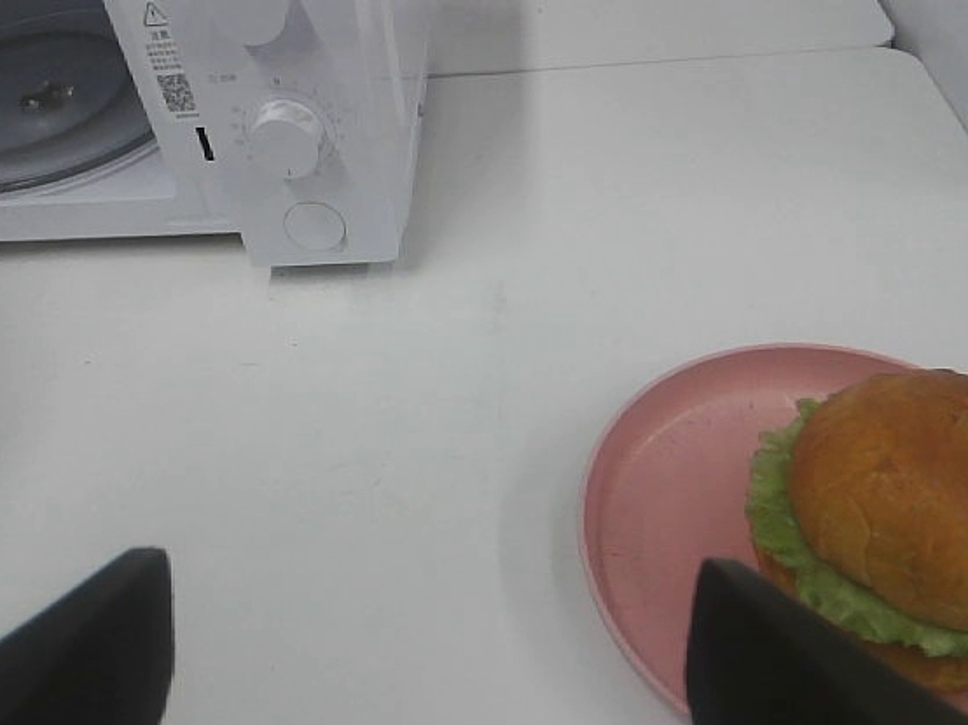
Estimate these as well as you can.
the burger at [895, 507] L-R distance from jaws	right by 15 cm
the pink plate at [673, 507] left-right relation to gripper	right
the burger at [895, 507] depth along approach from the jaw tips	15 cm
the pink plate at [673, 507] depth value	39 cm
